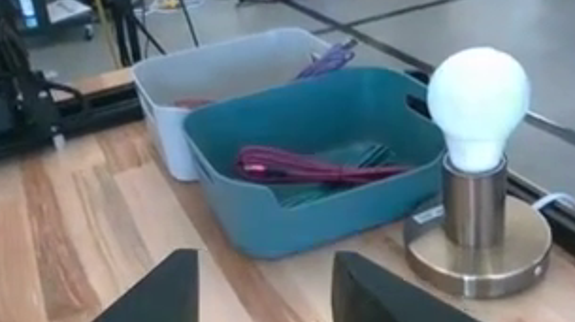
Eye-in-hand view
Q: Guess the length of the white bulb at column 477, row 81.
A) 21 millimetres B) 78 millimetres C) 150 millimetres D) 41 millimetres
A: B) 78 millimetres
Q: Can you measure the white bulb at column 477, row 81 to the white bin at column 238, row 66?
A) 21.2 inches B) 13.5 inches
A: B) 13.5 inches
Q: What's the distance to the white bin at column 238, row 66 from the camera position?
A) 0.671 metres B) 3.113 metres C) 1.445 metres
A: A) 0.671 metres
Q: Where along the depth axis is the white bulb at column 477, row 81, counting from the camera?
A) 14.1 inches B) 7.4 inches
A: A) 14.1 inches
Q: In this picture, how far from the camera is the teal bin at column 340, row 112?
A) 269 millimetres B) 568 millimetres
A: B) 568 millimetres
